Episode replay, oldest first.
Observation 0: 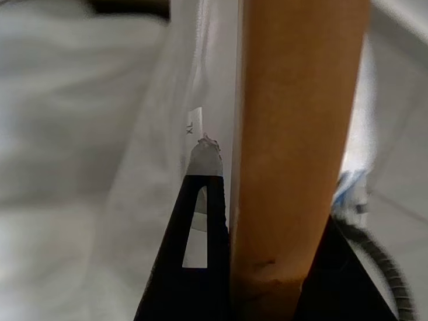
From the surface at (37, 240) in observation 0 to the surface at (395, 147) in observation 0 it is 592 mm.
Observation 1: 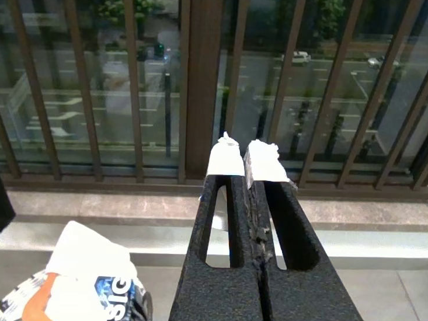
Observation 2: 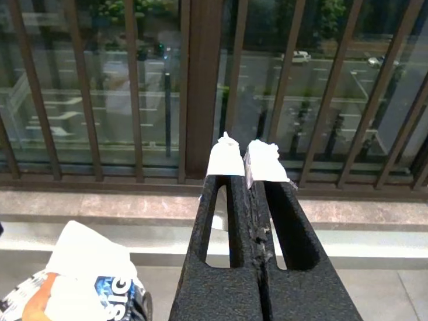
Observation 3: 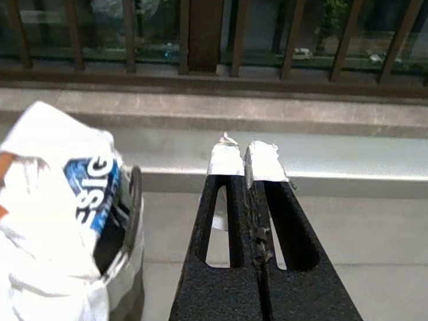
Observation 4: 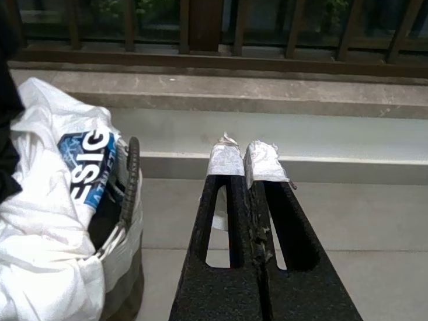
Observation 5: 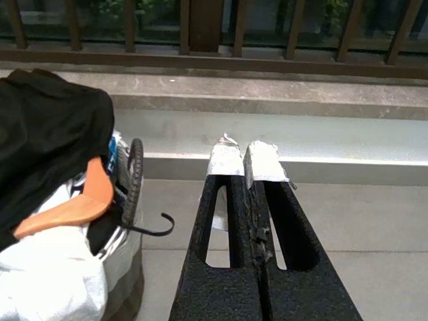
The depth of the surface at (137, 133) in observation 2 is 1062 mm.
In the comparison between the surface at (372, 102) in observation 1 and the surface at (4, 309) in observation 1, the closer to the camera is the surface at (4, 309) in observation 1.
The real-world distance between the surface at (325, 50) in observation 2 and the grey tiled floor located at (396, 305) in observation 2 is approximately 846 mm.
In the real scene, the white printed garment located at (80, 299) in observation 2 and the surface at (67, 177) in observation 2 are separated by 422 mm, point to point.
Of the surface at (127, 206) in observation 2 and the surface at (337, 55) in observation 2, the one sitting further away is the surface at (127, 206) in observation 2.
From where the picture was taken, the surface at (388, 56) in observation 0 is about 576 mm away.
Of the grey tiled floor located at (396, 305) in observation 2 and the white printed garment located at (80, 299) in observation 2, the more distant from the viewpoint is the grey tiled floor.
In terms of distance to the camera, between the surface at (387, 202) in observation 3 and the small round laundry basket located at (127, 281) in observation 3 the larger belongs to the surface at (387, 202) in observation 3.
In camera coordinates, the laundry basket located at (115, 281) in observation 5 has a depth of 506 mm.
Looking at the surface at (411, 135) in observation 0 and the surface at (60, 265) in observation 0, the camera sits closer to the surface at (60, 265) in observation 0.
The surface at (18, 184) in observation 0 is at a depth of 206 mm.
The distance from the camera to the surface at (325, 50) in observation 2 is 906 mm.
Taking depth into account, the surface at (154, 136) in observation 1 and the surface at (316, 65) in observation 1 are 479 mm apart.
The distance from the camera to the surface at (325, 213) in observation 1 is 1136 mm.
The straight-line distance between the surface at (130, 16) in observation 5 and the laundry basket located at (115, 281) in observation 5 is 588 mm.
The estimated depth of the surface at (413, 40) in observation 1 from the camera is 908 mm.
